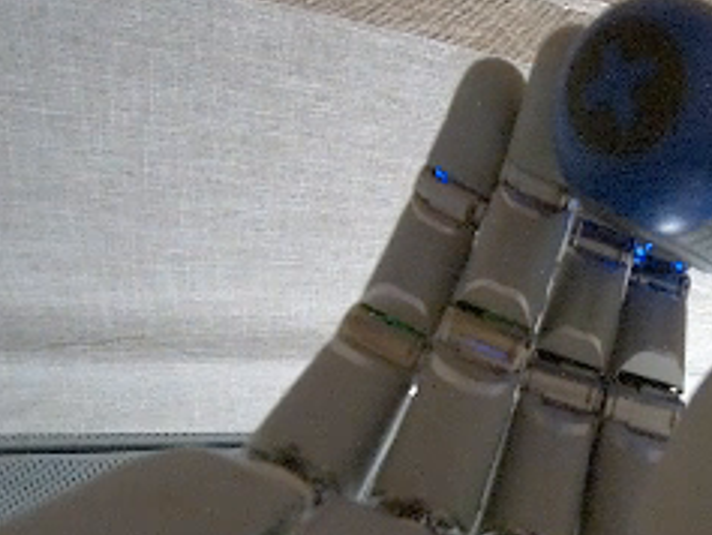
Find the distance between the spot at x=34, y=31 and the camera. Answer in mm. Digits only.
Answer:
525
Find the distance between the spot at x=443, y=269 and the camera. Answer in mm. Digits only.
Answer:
115
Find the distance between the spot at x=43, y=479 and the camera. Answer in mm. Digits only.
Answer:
1459
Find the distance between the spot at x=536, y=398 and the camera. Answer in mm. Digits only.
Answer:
107
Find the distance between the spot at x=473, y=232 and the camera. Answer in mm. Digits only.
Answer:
117
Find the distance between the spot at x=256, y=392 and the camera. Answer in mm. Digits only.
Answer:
738
